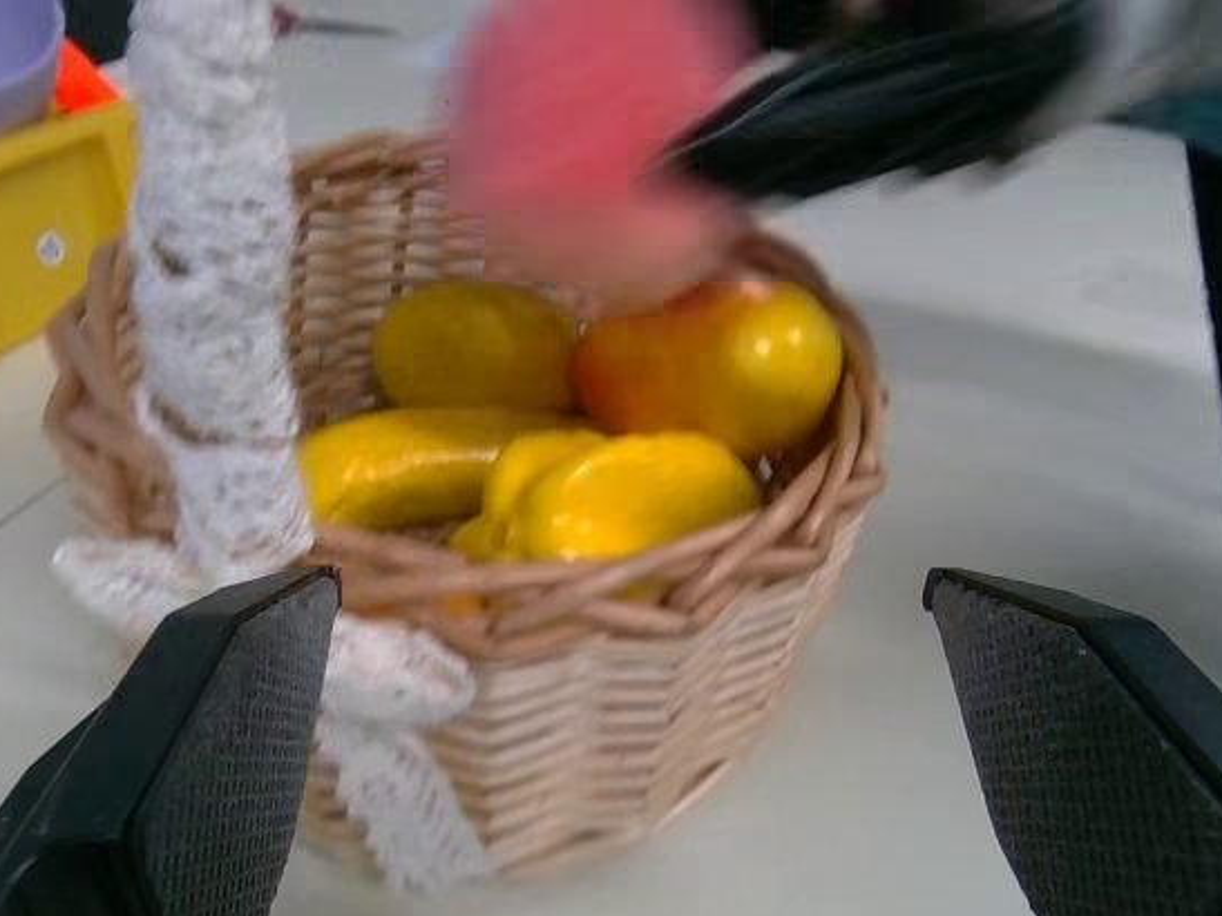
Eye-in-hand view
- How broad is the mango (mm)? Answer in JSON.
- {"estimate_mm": 39}
